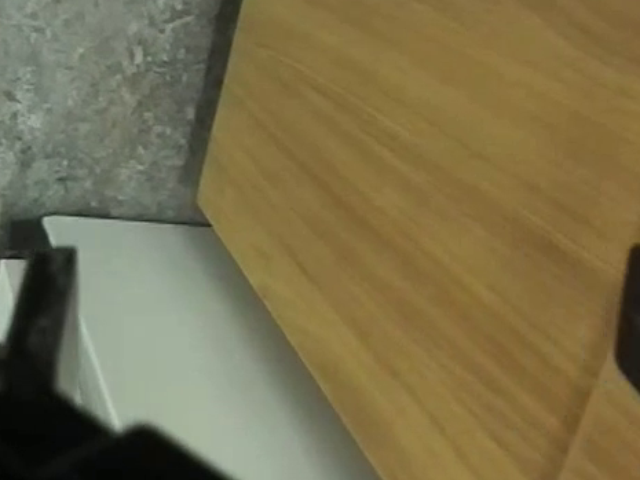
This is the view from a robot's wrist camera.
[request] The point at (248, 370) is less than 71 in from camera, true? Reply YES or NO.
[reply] YES
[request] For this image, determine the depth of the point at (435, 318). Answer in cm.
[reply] 61.7 cm
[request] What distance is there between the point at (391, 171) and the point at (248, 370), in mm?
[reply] 260 mm
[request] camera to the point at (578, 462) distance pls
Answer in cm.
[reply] 50.3 cm
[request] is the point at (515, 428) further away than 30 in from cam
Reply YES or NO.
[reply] NO
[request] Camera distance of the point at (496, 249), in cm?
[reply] 56.9 cm
